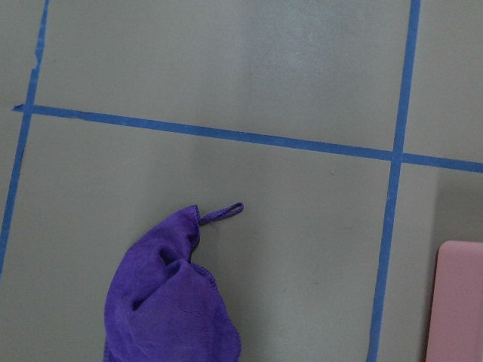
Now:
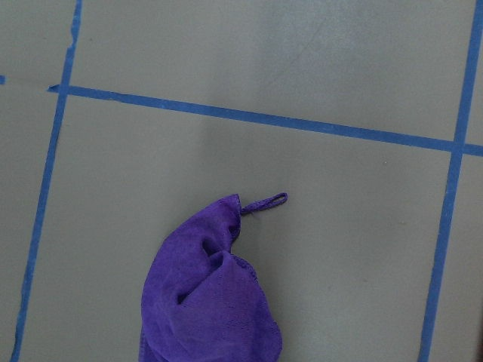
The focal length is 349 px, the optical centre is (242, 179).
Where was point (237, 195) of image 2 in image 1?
[195, 206]
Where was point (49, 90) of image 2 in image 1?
[14, 109]
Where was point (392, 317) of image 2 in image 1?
[342, 317]
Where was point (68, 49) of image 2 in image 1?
[32, 70]
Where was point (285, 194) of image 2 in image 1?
[241, 204]
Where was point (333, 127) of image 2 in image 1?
[284, 140]
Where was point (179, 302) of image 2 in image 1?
[134, 308]
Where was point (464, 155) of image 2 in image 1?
[402, 164]
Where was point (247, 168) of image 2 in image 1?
[205, 180]
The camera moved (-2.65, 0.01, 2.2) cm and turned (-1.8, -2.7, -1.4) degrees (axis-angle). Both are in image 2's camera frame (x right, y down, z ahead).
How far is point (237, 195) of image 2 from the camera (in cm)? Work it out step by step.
Same point in image 1: (195, 206)
Lens distortion: small
Without the rotation = (195, 206) rotated by (1.8, 2.7, 1.4) degrees = (211, 194)
Disparity in x = 211 - 237 = -26 px
Pixels from centre = 211 - 242 = -31 px
Depth = (focal length · move right - pixels from centre · move ahead) / disparity = (349 · (-2.65) - (-31) · 2.2) / (-26) = (-924.85 - (-68.2)) / (-26) = -856.65 / (-26) = 32.9 cm
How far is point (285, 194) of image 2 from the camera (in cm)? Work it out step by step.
Same point in image 1: (241, 204)
Lens distortion: small
Without the rotation = (241, 204) rotated by (1.8, 2.7, 1.4) degrees = (257, 193)
Disparity in x = 257 - 285 = -28 px
Pixels from centre = 257 - 242 = 15 px
Depth = (focal length · move right - pixels from centre · move ahead) / disparity = (349 · (-2.65) - 15 · 2.2) / (-28) = (-924.85 - 33) / (-28) = -957.85 / (-28) = 34.2 cm
